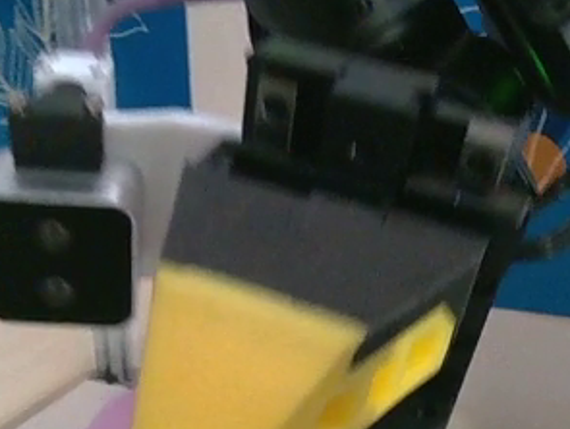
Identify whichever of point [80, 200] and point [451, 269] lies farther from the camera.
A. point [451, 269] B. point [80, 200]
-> B. point [80, 200]
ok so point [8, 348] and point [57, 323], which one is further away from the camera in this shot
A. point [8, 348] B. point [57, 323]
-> A. point [8, 348]
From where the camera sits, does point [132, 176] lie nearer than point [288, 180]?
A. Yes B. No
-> B. No
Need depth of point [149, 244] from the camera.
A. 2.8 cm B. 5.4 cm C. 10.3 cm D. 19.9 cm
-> D. 19.9 cm
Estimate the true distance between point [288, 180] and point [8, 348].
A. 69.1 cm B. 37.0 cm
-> A. 69.1 cm
